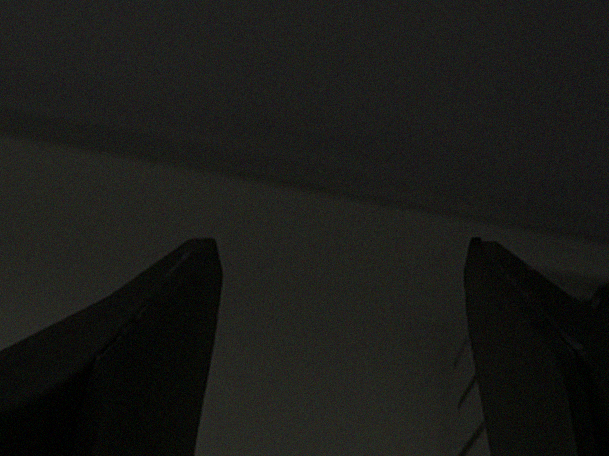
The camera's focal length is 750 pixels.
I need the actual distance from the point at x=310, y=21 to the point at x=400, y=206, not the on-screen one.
~17.1 centimeters.
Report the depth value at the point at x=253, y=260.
~54.0 centimeters.
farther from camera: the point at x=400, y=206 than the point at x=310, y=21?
Yes.
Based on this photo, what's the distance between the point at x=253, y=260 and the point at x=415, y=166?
~15.2 centimeters.
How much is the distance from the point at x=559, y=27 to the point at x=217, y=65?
~23.7 centimeters.
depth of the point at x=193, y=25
~50.3 centimeters.
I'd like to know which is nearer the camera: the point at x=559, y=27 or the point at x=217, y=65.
The point at x=559, y=27.
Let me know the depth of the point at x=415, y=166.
~58.9 centimeters.
